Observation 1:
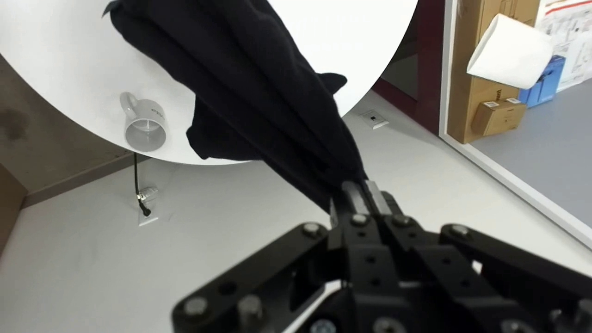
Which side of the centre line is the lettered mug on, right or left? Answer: left
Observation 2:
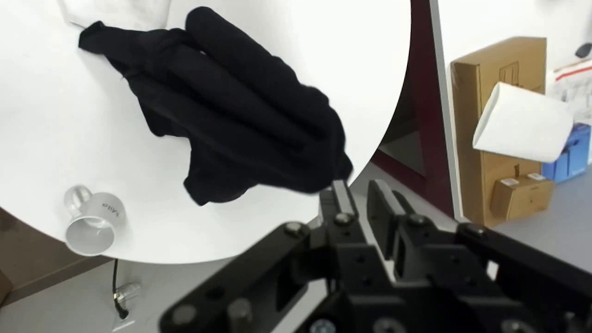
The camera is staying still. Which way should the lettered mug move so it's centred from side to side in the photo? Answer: right
